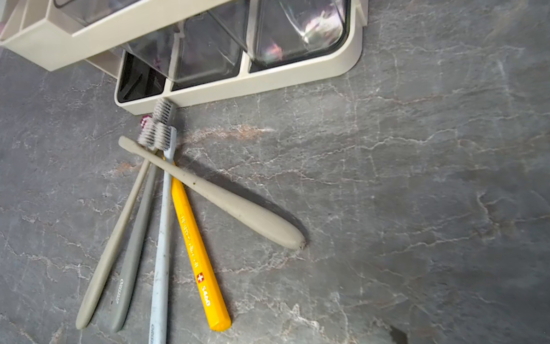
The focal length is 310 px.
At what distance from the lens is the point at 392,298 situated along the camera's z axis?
163 millimetres

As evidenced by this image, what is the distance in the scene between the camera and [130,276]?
24.2 cm

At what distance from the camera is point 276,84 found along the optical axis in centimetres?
22.8

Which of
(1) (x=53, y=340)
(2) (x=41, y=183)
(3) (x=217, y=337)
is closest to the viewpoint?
(3) (x=217, y=337)

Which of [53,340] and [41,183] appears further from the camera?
[41,183]

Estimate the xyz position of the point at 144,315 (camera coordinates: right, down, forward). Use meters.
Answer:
(-0.104, 0.106, 0.233)

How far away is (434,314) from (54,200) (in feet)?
1.235

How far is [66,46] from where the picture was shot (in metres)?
0.202

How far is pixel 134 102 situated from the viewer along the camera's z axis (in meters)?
0.277

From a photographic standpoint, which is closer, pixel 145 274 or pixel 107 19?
pixel 107 19

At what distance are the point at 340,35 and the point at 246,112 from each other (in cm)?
8.3

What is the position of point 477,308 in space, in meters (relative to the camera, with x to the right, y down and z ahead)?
(0.093, 0.059, 0.147)

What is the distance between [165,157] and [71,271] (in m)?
0.157

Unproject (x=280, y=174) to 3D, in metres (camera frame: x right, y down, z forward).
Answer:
(0.003, 0.002, 0.212)

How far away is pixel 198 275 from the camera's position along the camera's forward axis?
20.8 cm

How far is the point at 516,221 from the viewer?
5.93 inches

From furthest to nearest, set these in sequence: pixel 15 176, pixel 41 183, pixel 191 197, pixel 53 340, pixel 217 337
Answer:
pixel 15 176 > pixel 41 183 > pixel 53 340 > pixel 191 197 > pixel 217 337

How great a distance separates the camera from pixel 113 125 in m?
0.317

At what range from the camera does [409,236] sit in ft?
0.551

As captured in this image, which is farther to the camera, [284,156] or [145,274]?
[145,274]

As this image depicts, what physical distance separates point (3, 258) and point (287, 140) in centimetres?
39.0

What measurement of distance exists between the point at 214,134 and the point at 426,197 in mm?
157

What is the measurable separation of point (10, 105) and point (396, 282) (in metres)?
0.575
